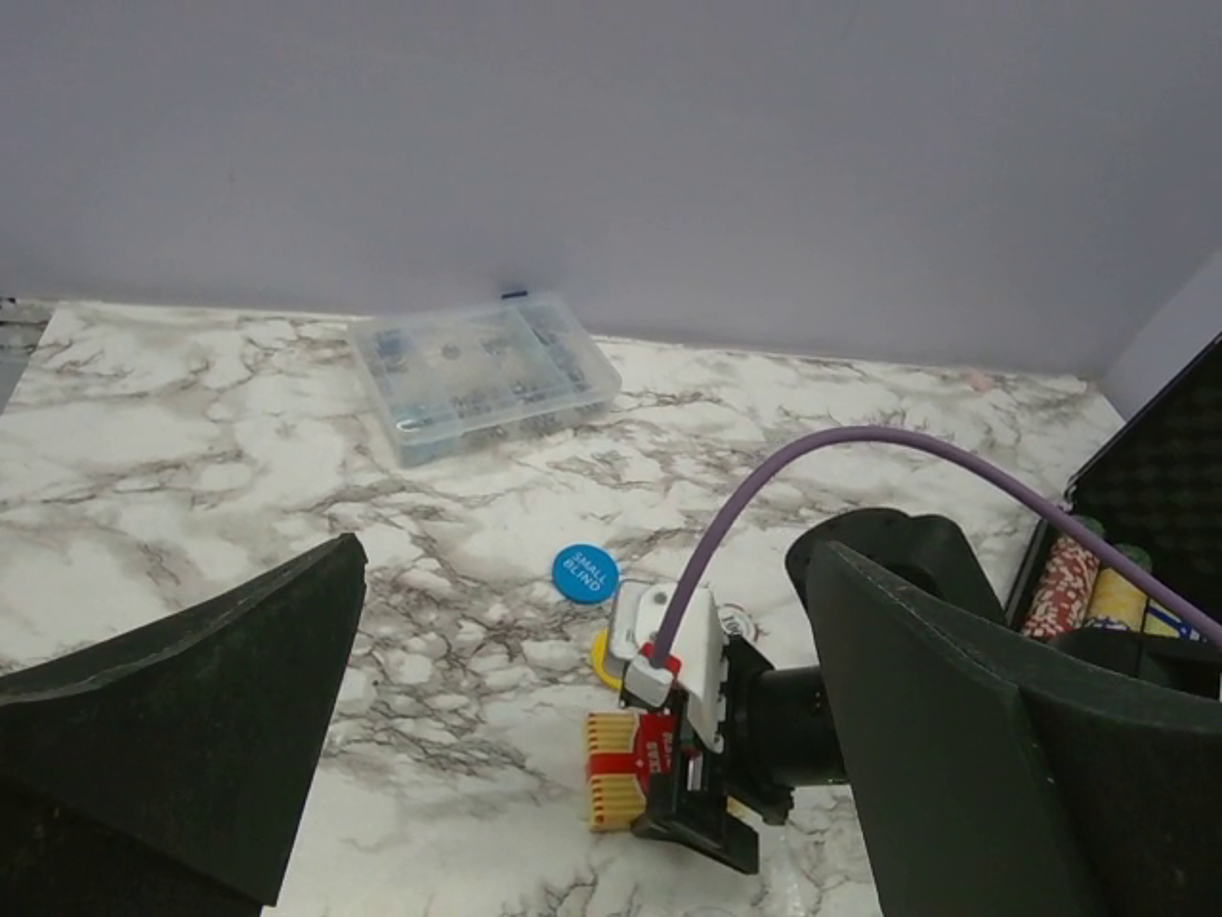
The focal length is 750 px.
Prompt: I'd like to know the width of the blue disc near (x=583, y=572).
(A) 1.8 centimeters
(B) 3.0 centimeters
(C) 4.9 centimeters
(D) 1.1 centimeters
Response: C

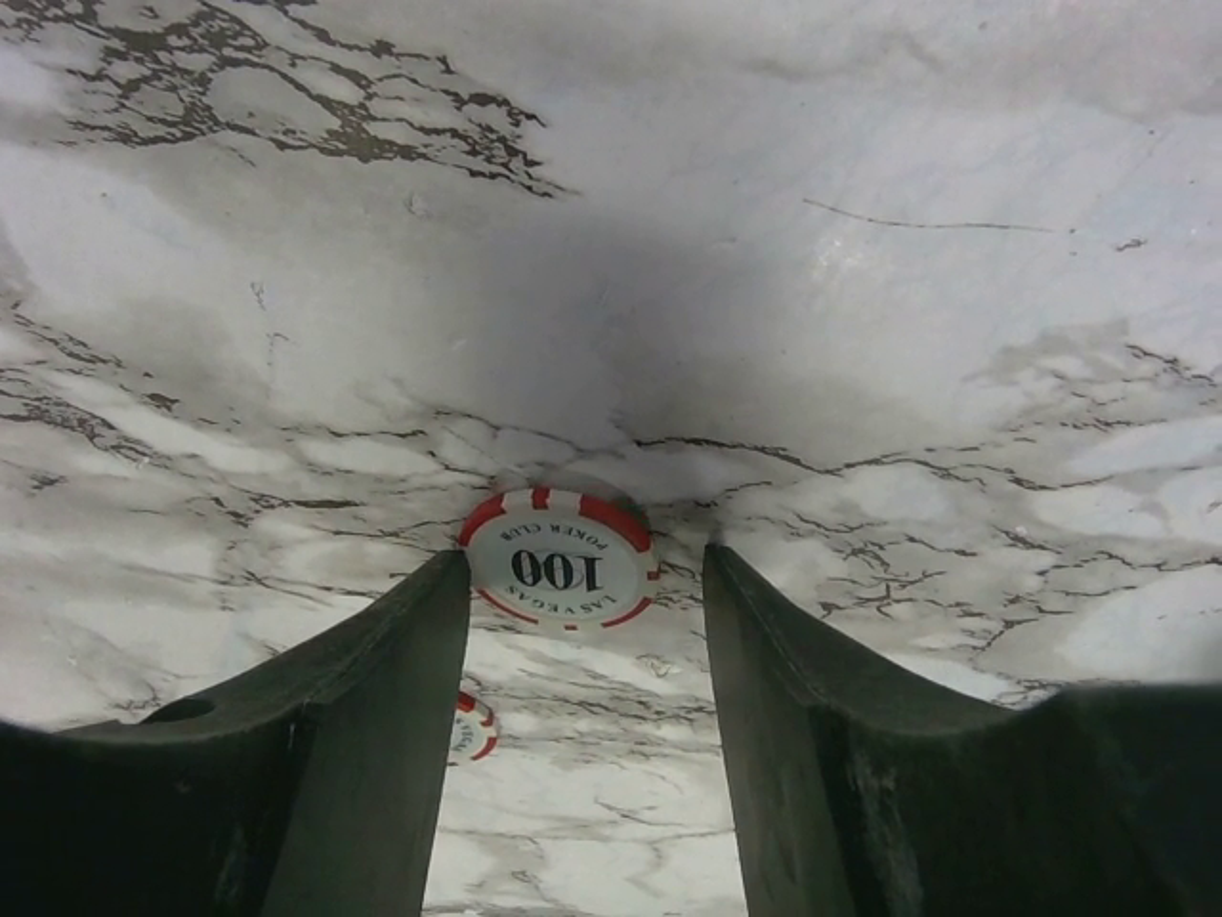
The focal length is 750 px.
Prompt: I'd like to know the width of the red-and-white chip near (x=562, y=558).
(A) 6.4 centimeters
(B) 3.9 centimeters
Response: B

